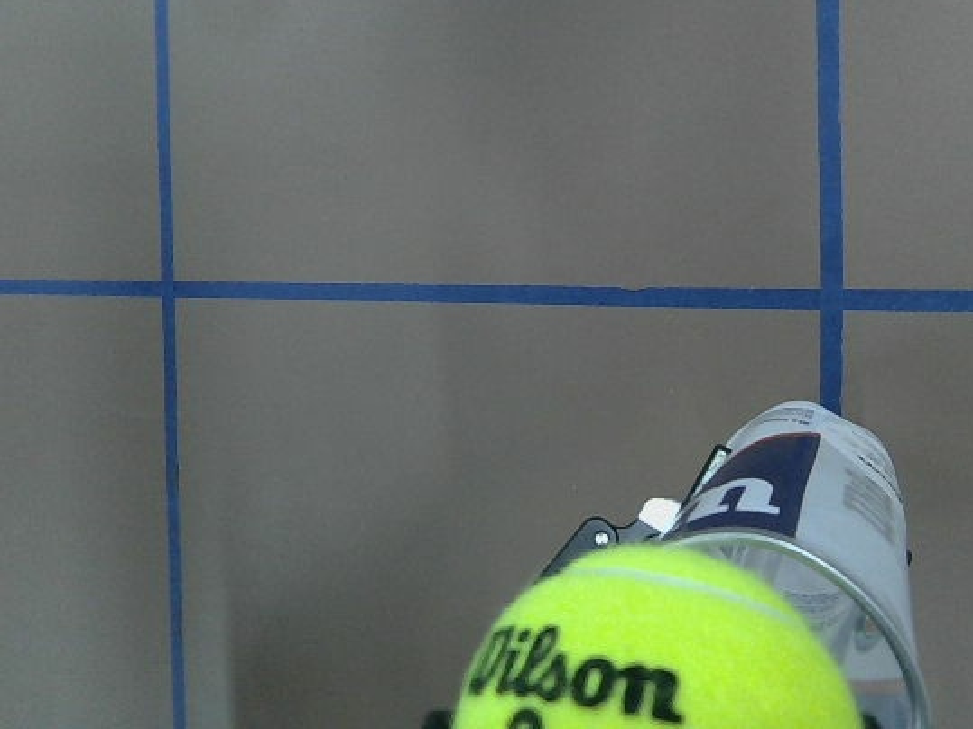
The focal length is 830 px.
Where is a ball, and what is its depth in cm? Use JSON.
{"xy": [643, 637], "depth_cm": 11.4}
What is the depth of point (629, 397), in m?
0.42
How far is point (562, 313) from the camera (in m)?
0.43
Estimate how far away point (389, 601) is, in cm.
47.3
